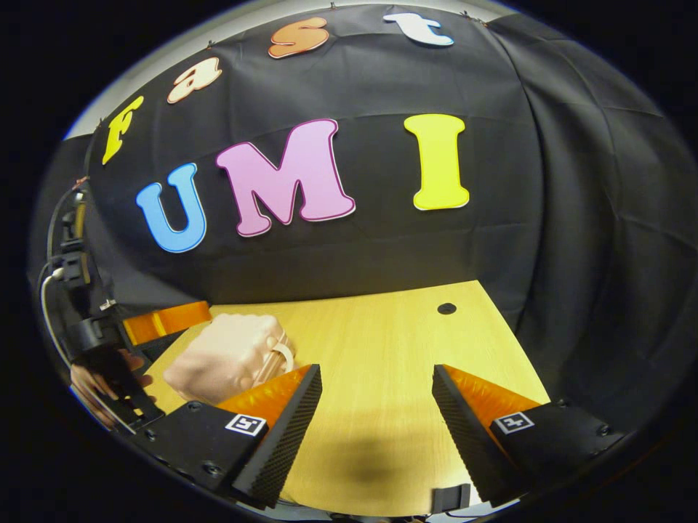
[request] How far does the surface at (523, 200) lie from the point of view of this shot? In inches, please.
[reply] Roughly 20.8 inches.
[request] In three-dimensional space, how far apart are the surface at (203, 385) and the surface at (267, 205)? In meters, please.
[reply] Roughly 0.516 meters.
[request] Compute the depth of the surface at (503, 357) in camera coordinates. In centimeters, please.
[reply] Roughly 38.0 centimeters.
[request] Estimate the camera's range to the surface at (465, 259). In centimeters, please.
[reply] Roughly 65.5 centimeters.
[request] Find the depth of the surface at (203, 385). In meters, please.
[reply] Roughly 0.315 meters.
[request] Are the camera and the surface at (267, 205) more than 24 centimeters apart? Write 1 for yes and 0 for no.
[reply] 1
